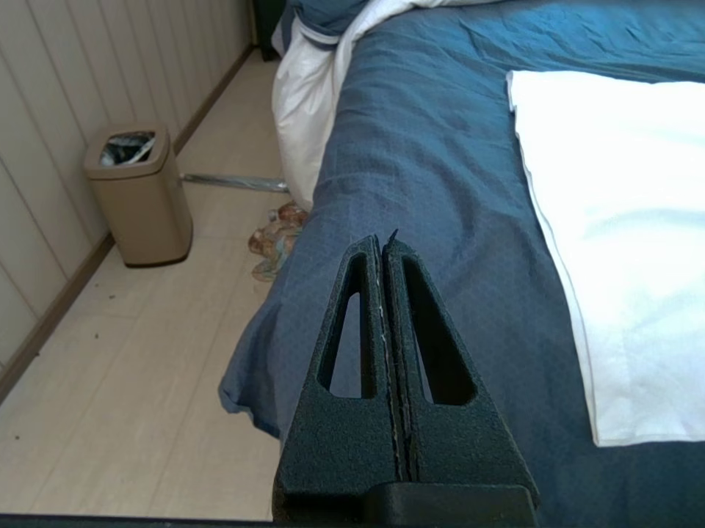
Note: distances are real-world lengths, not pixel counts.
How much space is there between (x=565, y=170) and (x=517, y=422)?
0.23 m

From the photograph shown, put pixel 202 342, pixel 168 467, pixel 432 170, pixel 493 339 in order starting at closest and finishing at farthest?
1. pixel 493 339
2. pixel 432 170
3. pixel 168 467
4. pixel 202 342

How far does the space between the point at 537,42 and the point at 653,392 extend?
1.660 feet

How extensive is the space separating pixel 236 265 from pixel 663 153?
121.8 centimetres

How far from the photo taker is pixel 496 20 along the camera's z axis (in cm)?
70.9

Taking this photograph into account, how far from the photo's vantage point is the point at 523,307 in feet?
1.16

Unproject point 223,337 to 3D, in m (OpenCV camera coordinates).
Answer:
(-0.352, 0.202, 1.289)

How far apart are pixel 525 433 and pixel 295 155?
95.7 cm

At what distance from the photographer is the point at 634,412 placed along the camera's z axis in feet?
1.11

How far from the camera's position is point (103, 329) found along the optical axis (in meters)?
1.29

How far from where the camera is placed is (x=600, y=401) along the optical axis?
13.38 inches

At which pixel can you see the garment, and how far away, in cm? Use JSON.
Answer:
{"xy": [667, 242], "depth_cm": 37.4}

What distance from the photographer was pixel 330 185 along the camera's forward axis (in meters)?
0.45

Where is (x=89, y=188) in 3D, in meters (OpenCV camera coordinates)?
(-0.843, -0.244, 1.502)

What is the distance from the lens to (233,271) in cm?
145.9

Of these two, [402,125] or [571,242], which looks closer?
[571,242]

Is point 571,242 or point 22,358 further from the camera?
point 22,358

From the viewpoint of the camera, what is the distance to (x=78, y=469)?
1.05 metres
